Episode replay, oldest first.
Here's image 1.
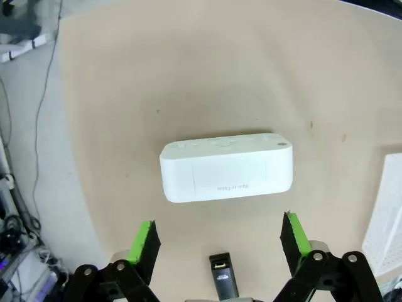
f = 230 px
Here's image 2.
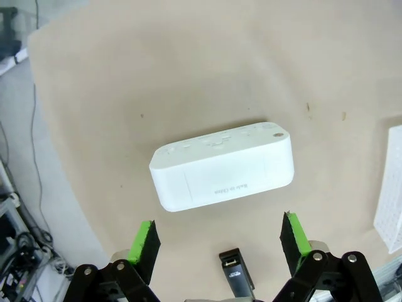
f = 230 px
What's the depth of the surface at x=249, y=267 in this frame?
~0.346 metres
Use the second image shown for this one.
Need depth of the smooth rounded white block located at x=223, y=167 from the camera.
~0.196 metres
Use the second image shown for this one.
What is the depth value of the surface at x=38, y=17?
~0.887 metres
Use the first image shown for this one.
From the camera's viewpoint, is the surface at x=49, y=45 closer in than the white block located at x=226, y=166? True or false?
false
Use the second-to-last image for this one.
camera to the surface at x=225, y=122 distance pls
~0.271 metres
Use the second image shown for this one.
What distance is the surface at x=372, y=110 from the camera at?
~0.251 metres
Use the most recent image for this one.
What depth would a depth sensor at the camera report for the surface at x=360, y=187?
~0.295 metres
